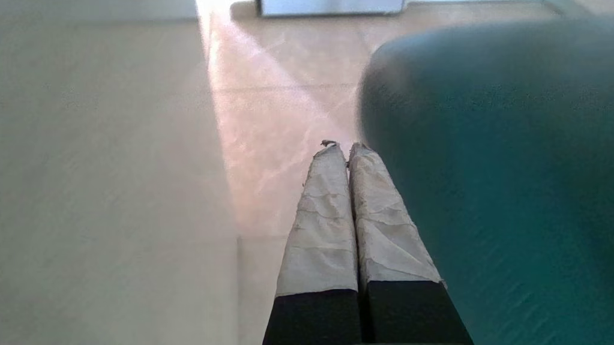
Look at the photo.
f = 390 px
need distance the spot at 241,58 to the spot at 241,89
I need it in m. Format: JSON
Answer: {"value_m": 0.22}
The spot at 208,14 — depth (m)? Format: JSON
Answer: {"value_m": 1.77}
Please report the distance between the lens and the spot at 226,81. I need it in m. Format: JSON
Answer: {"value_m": 1.41}
